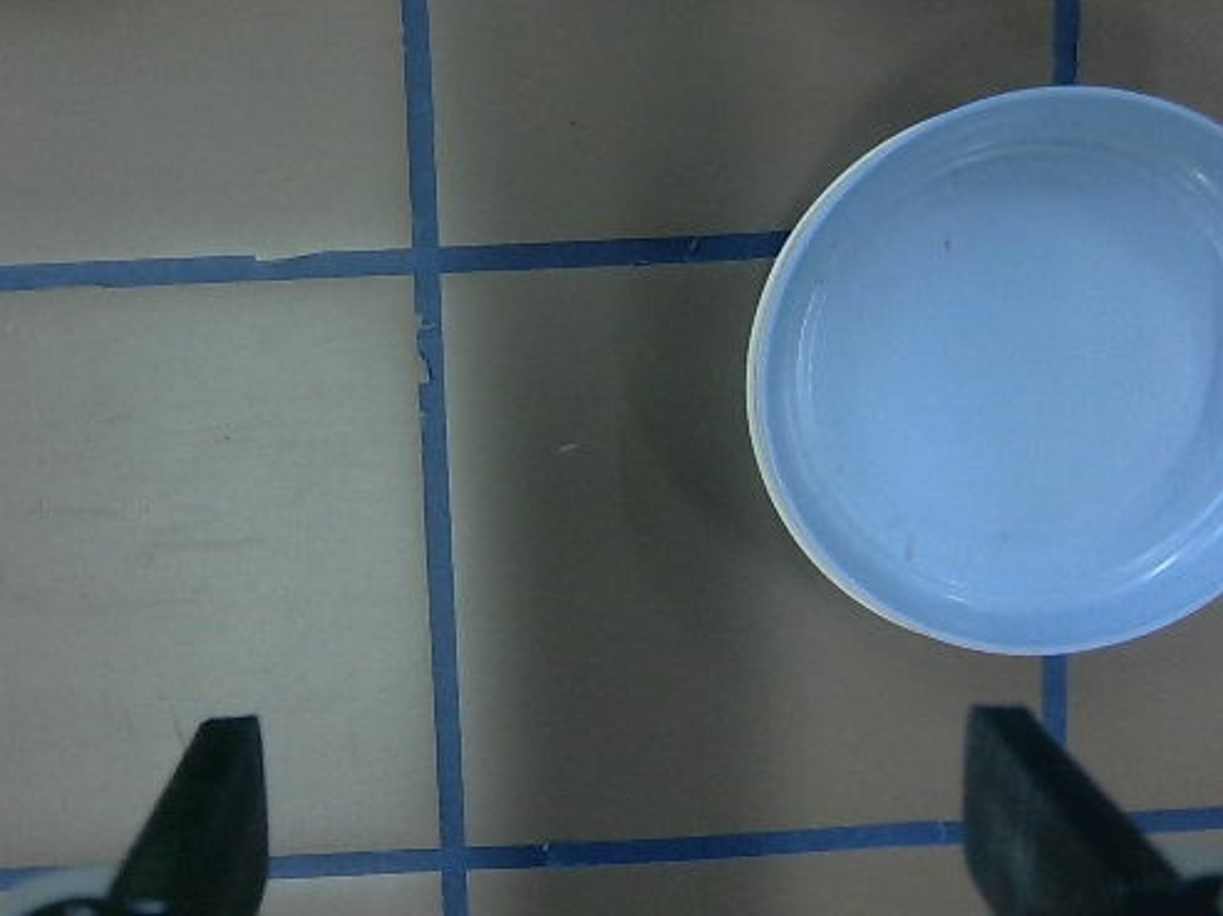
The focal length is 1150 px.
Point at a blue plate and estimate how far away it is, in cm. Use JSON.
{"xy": [1033, 371], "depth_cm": 43.7}
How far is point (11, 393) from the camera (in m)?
0.442
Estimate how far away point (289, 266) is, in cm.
43.8
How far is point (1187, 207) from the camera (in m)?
0.416
